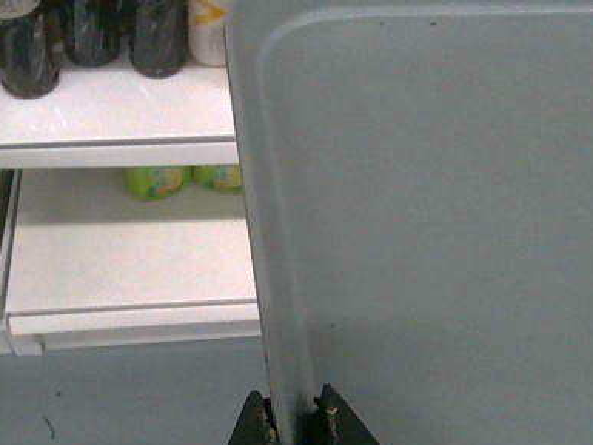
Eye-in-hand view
From this vantage point, how far off is point (28, 6)? Give it in m.
0.60 m.
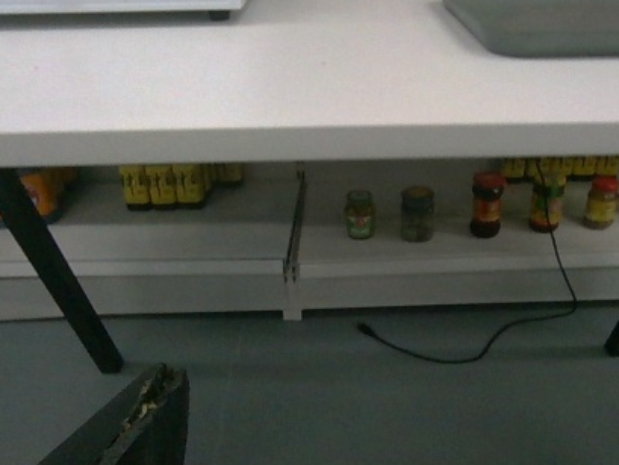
From this vantage point, how far off is point (79, 300)? Give it in m.
1.09 m.
